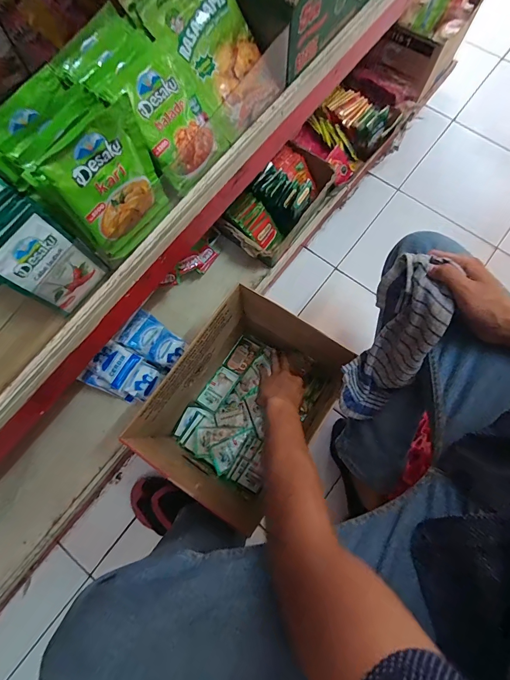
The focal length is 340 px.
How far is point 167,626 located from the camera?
265mm

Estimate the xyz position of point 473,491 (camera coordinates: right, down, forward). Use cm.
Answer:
(23.2, 16.0, 36.1)

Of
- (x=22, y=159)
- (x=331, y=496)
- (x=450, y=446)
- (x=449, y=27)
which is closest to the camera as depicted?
(x=22, y=159)

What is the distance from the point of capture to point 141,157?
0.30m

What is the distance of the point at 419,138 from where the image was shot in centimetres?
98.4

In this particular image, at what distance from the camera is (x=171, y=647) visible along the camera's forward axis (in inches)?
10.13

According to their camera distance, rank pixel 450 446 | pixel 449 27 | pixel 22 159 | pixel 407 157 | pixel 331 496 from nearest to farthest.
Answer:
pixel 22 159 < pixel 450 446 < pixel 331 496 < pixel 449 27 < pixel 407 157

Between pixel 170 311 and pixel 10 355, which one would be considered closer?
pixel 10 355

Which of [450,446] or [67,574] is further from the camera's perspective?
[67,574]

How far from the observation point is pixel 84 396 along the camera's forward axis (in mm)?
787

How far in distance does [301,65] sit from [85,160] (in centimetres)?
29.7

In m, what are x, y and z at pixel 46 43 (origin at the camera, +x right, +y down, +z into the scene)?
(-0.266, -0.378, 0.434)

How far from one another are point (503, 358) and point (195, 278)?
0.63m

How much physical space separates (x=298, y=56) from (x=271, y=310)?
0.34 meters

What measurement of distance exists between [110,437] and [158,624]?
523 mm

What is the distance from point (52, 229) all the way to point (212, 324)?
324 mm

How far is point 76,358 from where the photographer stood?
385 mm

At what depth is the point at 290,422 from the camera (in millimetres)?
467

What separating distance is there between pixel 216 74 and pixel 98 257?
0.24 m

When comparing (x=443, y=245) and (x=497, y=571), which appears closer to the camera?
(x=497, y=571)

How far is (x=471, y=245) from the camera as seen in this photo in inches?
35.73

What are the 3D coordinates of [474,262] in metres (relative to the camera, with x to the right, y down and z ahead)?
(0.271, -0.096, 0.419)

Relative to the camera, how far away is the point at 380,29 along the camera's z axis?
51.4cm
